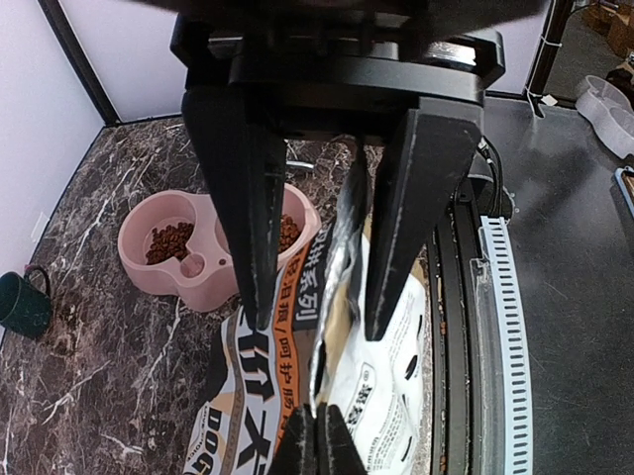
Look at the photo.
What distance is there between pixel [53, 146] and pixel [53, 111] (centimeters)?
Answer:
8.1 cm
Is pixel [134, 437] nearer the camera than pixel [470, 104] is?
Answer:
no
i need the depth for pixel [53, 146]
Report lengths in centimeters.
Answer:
58.6 cm
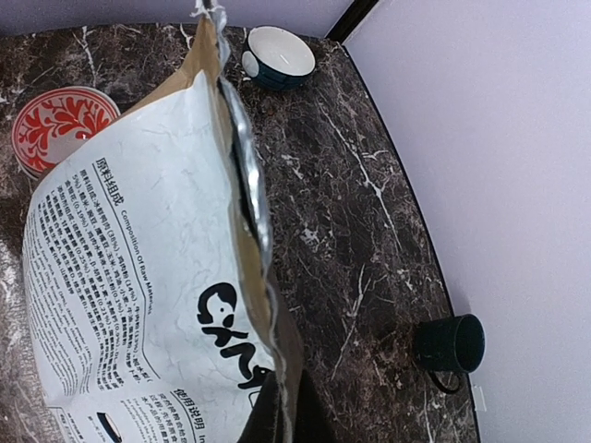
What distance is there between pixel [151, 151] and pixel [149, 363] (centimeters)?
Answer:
8.0 cm
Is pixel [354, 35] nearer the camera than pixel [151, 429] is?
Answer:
no
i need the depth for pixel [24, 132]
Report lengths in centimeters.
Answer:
23.4 cm
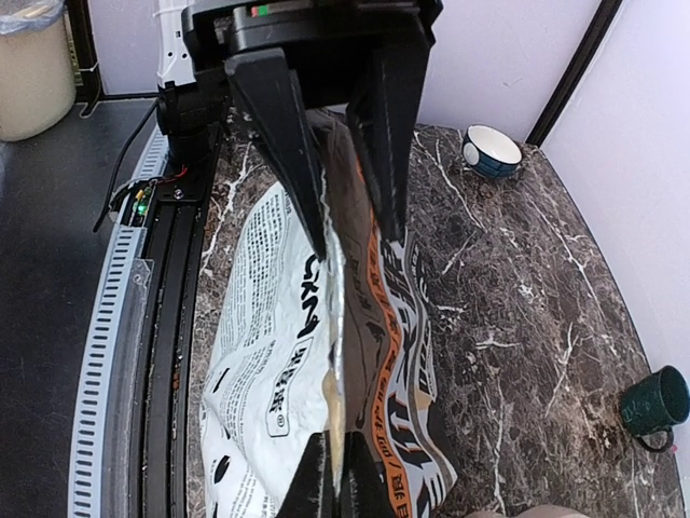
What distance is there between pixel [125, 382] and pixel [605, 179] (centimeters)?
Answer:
87.3 cm
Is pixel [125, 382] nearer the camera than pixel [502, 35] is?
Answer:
yes
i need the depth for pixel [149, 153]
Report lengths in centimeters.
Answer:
53.0 cm
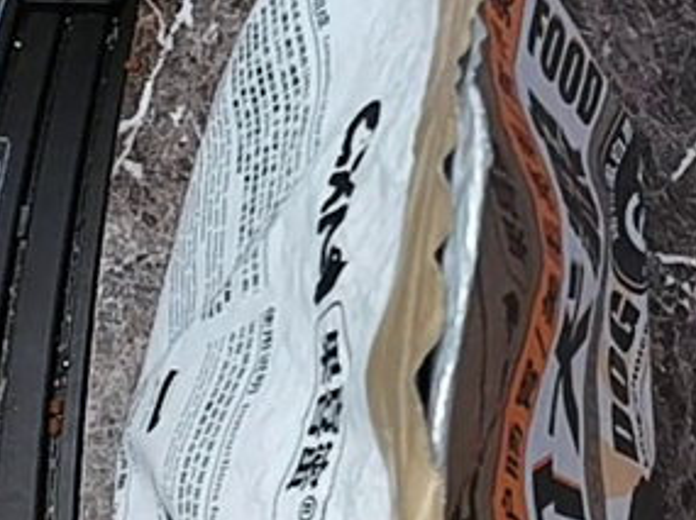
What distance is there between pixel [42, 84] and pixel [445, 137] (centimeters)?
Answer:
39.8 cm
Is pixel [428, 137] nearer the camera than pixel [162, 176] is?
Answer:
yes
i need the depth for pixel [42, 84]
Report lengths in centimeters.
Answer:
45.2 cm
